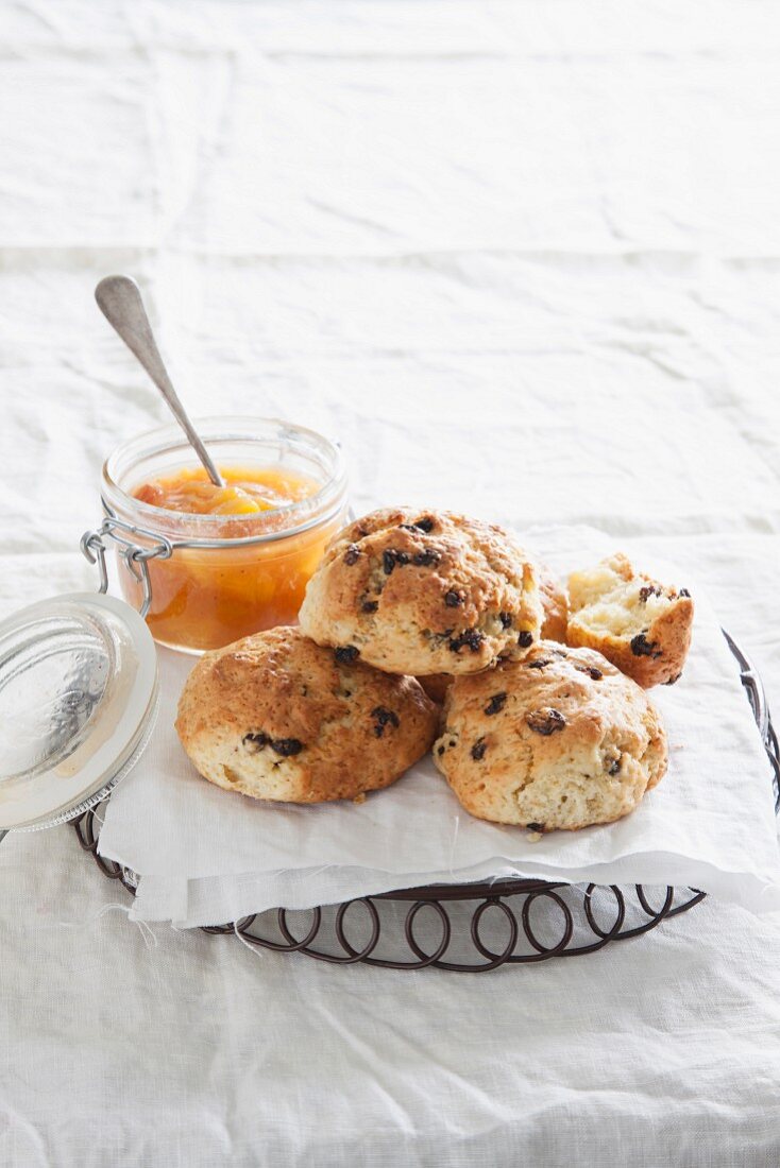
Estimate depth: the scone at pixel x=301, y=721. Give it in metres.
0.583
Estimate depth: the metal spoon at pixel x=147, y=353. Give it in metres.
0.674
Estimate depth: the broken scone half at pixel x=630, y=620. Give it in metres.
0.633
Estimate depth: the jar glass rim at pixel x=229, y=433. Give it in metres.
0.724
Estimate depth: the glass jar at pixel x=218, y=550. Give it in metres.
0.650
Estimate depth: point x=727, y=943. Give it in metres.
0.604
